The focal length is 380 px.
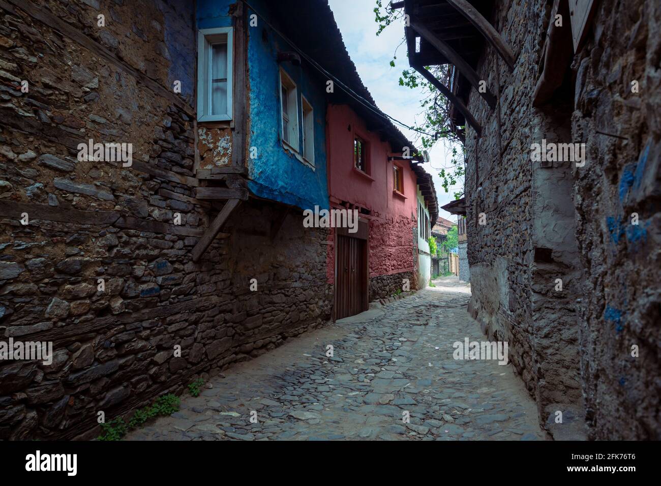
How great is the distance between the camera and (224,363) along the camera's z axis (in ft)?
15.6

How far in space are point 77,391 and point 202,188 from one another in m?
2.30

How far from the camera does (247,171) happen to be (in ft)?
14.5

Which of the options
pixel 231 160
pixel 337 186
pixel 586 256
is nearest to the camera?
pixel 586 256

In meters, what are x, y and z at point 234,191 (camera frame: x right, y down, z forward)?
(-1.08, -0.58, 4.26)

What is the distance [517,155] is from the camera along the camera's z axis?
375 cm

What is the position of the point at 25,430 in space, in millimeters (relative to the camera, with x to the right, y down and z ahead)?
(-2019, 1244, 2506)

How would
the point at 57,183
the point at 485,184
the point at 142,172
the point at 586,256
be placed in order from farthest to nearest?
the point at 485,184 → the point at 142,172 → the point at 57,183 → the point at 586,256

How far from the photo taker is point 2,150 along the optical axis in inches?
97.7

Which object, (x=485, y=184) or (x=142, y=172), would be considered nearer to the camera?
(x=142, y=172)

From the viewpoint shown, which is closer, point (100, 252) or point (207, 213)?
point (100, 252)

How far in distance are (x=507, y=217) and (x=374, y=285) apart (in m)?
6.11

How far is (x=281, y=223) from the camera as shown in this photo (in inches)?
237

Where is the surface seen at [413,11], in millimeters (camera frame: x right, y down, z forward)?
(1144, -3181, 5207)

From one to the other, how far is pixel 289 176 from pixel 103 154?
9.20 feet

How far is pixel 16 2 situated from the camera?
8.50 ft

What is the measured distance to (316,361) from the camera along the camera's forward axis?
17.7 feet

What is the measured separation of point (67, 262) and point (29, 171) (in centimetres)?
69

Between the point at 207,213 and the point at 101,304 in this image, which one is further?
the point at 207,213

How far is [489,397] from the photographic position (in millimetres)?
3713

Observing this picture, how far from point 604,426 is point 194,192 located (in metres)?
4.04

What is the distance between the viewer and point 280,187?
5367mm

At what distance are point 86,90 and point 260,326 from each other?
3590mm
